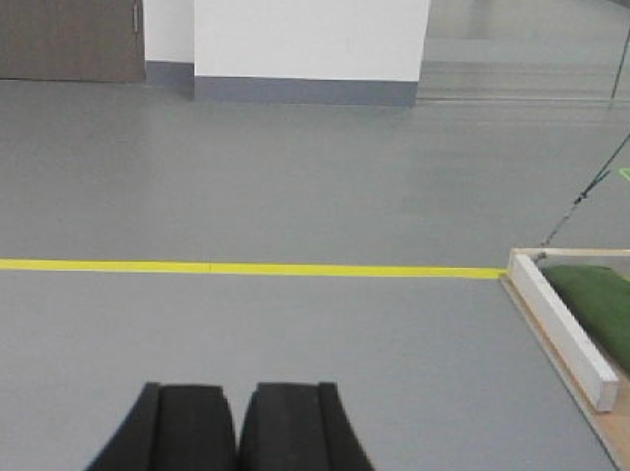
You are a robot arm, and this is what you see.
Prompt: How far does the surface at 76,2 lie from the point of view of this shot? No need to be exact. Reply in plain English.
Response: The depth is 3.1 m.

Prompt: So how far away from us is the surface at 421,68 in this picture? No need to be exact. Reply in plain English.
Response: 3.3 m, roughly.

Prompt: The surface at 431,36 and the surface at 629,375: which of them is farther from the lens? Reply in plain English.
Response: My answer is the surface at 431,36.

